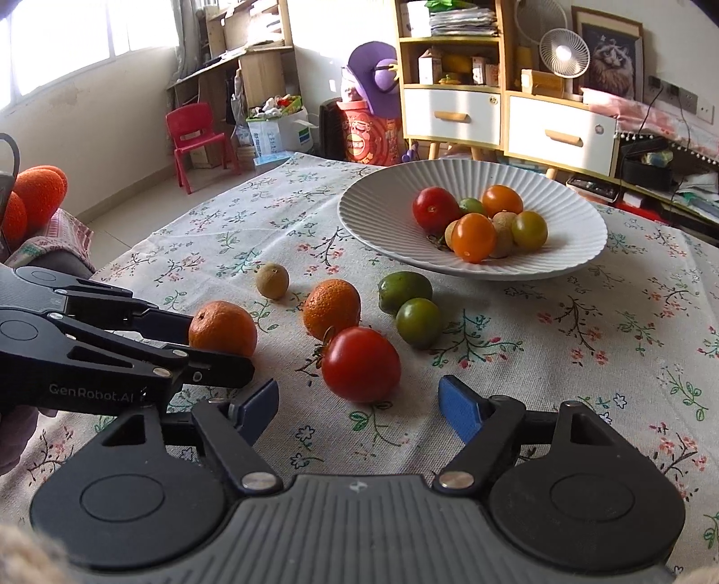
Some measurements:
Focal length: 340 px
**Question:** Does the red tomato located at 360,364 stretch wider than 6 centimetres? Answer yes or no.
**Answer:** No.

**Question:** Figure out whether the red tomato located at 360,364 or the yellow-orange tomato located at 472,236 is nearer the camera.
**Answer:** red tomato

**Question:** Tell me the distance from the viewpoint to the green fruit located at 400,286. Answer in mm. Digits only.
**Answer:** 191

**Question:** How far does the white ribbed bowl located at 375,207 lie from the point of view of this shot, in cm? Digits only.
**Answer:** 26

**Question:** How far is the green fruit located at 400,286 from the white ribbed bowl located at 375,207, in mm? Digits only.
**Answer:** 95

